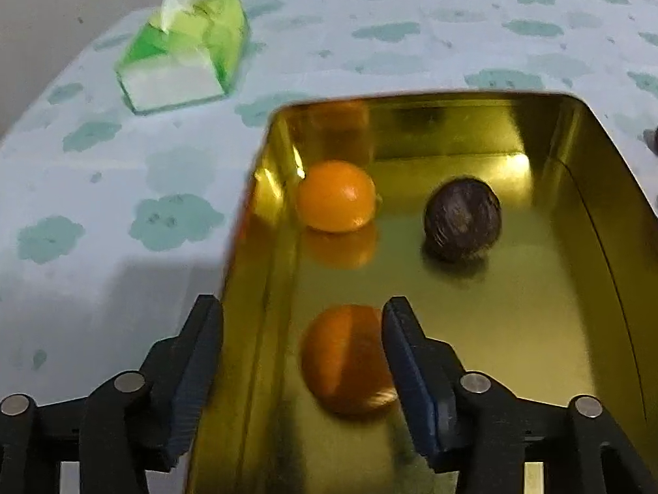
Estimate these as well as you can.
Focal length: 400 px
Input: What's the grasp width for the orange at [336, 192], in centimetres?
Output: Approx. 3.9 cm
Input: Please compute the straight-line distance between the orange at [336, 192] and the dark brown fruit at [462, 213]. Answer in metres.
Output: Approx. 0.061 m
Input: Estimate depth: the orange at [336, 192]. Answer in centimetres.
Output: Approx. 19.1 cm
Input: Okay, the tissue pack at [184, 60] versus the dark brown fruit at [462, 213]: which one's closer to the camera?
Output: The dark brown fruit
